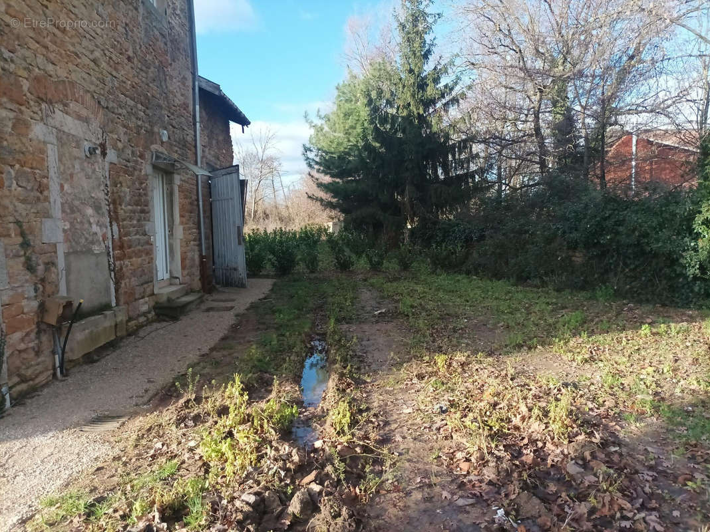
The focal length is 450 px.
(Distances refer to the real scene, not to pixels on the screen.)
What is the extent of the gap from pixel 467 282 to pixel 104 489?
9.29 meters

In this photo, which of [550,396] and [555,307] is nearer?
[550,396]

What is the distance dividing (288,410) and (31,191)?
10.6 feet

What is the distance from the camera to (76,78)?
509 cm

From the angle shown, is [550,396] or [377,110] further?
[377,110]

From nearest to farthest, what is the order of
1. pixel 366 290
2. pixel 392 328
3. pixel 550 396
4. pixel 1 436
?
pixel 1 436
pixel 550 396
pixel 392 328
pixel 366 290

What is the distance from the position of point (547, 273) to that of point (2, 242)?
9800 millimetres

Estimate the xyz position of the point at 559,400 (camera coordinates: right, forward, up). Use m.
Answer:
(1.82, 4.00, -1.20)

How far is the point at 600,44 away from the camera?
35.4 feet

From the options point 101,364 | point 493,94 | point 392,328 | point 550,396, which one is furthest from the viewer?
point 493,94

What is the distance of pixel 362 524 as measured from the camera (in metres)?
2.49

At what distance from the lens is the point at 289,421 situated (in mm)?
3653

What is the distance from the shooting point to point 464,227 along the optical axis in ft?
43.7

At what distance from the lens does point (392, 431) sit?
362 centimetres

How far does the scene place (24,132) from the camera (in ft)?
13.8

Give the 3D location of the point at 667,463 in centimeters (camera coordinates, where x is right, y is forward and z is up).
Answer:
(214, 307, -135)

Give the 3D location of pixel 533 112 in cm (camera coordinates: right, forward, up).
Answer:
(515, 1293, 445)

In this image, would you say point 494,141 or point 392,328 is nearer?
point 392,328

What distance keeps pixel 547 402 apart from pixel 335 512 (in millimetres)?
2325

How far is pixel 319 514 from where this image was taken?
2488 millimetres

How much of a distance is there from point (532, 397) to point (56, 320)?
4.57 m

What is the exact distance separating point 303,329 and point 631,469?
15.2 ft

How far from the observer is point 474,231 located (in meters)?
12.9
